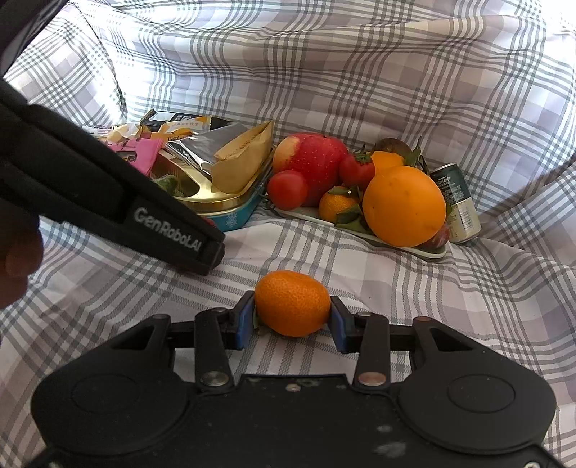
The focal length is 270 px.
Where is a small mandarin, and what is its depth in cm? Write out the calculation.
Location: (292, 304)
Endpoints: (254, 295), (329, 313)
Apparent size = √((329 − 254)² + (313 − 295)²) = 77 px
Physical size ≈ 3.7 cm
Distance = focal length × physical size / apparent size = 270 × 3.7 / 77 = 13.0 cm
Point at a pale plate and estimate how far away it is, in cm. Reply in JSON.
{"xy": [407, 247], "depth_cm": 21.9}
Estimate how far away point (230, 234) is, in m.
0.206
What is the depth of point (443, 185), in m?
0.282
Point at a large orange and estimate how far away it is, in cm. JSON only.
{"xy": [404, 206], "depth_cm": 19.3}
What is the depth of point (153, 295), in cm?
15.4
